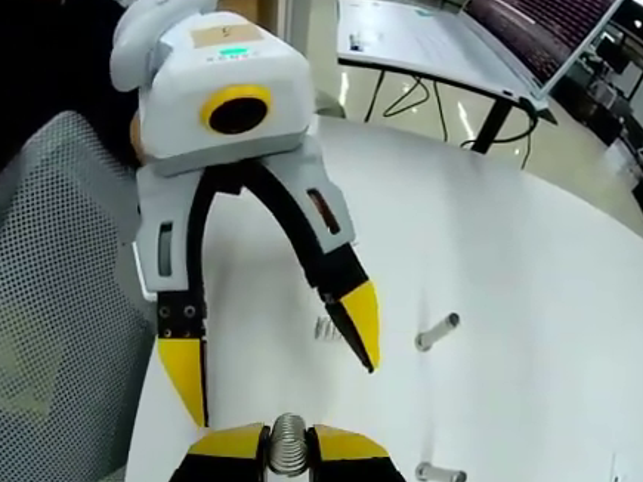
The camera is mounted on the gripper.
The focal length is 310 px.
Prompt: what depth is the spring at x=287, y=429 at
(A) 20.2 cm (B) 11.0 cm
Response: (B)

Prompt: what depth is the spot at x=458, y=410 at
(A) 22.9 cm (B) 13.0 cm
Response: (A)

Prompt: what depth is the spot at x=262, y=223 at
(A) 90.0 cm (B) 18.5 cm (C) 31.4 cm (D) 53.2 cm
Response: (C)

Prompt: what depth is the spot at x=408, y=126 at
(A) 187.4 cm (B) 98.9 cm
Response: (A)

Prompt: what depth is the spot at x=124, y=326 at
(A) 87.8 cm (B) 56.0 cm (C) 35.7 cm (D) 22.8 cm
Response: (D)

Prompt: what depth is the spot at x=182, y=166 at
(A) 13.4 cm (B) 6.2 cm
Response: (A)

